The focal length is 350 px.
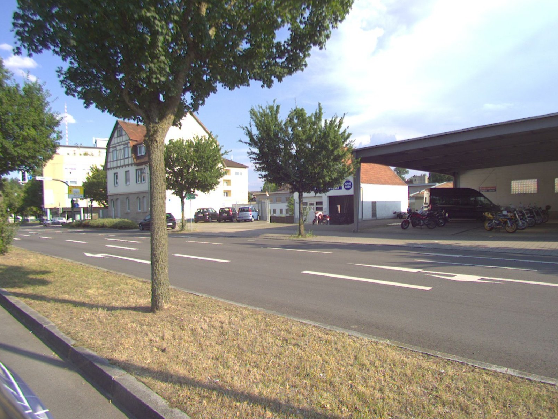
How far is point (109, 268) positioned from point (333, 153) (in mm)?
11337

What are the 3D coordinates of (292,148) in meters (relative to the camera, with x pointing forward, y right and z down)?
(19.09, 0.75, -3.27)

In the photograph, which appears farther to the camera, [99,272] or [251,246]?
[251,246]

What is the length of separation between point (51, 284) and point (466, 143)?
2101 cm

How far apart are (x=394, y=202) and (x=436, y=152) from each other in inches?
643

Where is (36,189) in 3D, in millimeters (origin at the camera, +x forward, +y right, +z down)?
(79366, -54113, -4278)

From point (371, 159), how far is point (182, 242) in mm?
12474

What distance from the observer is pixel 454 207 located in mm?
26447

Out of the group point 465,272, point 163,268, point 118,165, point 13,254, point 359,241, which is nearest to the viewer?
point 465,272

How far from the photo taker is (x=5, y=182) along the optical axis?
12594mm

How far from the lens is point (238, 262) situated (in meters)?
10.3

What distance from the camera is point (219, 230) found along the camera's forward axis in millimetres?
27927

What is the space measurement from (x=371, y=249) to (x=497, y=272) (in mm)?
5778

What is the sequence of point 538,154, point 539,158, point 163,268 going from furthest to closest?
point 539,158 > point 538,154 > point 163,268

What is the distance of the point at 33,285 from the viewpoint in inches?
267

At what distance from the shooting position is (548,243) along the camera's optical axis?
13.0 meters

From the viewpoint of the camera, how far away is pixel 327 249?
13.6m

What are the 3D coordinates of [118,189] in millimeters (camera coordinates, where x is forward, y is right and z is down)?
(41634, -18952, -2337)

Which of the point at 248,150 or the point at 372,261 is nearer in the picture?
the point at 372,261

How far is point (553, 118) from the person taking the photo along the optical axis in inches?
561

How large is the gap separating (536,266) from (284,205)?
56638 mm

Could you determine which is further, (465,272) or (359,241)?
(359,241)

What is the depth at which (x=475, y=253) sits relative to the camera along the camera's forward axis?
11.3 m
